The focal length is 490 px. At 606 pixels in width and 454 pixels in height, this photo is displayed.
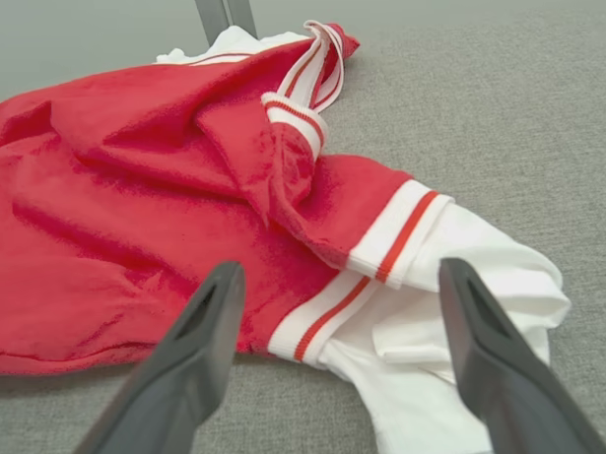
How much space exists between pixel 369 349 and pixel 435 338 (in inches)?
0.88

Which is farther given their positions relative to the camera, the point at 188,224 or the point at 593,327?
the point at 188,224

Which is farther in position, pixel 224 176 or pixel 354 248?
pixel 224 176

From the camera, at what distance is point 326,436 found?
16.0cm

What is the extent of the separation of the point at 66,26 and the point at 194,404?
2.650ft

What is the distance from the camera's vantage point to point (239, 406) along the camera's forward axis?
6.77 inches

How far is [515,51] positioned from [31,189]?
12.54 inches

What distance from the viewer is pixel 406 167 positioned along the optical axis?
0.25 m

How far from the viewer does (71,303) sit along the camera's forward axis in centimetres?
20.3

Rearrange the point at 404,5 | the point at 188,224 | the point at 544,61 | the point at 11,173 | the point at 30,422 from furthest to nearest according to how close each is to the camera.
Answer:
1. the point at 404,5
2. the point at 544,61
3. the point at 11,173
4. the point at 188,224
5. the point at 30,422

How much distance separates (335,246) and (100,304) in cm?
10.4

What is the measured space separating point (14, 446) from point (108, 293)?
64 mm

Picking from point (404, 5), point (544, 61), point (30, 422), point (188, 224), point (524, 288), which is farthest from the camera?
point (404, 5)

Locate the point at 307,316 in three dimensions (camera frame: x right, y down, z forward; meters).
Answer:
(0.002, 0.032, 0.173)

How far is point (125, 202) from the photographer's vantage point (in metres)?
0.26

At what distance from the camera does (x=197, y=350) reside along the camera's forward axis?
83mm

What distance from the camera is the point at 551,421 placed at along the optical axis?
66 millimetres

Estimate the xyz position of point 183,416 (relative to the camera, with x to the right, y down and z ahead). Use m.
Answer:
(-0.019, 0.030, 0.076)

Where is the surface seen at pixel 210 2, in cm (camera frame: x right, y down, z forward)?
(-13.3, -32.4, 71.3)

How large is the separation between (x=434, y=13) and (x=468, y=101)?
1.611ft

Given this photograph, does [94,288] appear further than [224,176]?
No

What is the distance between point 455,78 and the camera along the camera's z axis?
31.5 centimetres

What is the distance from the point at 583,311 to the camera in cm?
17.5
